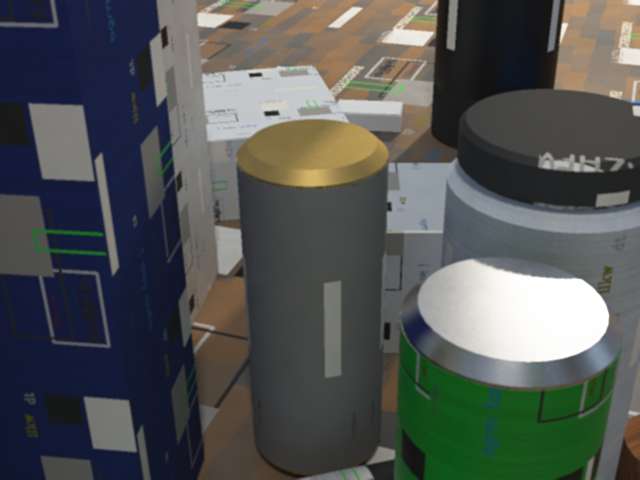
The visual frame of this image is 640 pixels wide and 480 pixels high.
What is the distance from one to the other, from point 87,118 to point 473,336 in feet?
0.354

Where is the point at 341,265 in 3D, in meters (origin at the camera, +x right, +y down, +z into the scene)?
(0.007, 0.009, 0.292)

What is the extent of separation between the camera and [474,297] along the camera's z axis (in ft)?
0.690

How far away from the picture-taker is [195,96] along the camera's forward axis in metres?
0.413

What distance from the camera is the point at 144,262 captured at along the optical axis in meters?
0.262

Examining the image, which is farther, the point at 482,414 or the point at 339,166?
the point at 339,166

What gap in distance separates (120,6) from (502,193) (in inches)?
4.72

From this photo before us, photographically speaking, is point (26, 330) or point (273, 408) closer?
point (26, 330)

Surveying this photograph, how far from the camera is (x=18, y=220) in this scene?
0.229m

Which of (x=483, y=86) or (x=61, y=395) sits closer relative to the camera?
(x=61, y=395)

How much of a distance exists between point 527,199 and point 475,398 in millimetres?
78

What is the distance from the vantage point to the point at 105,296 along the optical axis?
0.778 feet

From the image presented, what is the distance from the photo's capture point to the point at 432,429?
20.4cm

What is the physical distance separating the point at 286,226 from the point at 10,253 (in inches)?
3.51

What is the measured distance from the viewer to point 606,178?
0.240 m

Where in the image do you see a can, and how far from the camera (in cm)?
(314, 290), 29.5 cm

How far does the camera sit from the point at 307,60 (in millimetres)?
815

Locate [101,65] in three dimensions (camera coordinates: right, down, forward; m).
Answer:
(-0.056, -0.045, 0.220)
